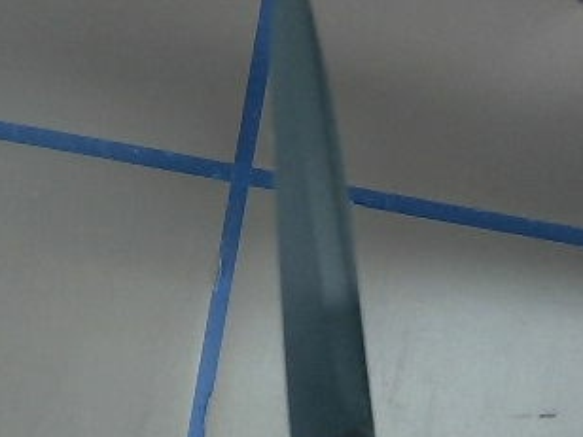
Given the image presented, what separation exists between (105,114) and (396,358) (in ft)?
0.68

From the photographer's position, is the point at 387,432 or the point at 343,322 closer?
the point at 343,322

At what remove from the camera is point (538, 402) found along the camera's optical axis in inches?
19.43

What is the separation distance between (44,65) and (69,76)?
1.4cm

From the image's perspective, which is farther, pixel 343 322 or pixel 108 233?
pixel 108 233

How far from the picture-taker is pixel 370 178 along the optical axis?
0.48 meters

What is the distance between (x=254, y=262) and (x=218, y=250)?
2.1 centimetres

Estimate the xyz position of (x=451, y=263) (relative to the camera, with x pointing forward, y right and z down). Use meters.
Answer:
(0.486, 0.088, 0.025)

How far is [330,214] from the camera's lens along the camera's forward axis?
14.5 centimetres

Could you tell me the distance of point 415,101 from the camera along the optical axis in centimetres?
47.9

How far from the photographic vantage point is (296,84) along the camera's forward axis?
0.504ft

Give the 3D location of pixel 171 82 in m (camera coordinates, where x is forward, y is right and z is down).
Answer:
(0.472, -0.064, -0.072)

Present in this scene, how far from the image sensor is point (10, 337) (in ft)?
1.57

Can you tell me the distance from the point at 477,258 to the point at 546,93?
0.10 m

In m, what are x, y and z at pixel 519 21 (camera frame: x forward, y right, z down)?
(0.478, 0.121, -0.104)

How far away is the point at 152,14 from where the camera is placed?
1.541 feet

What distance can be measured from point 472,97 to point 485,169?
3.9 centimetres

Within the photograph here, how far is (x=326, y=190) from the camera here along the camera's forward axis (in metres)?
0.15

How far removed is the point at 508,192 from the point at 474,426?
0.13 m

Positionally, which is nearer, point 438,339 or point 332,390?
point 332,390

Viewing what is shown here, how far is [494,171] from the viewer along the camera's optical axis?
0.48m
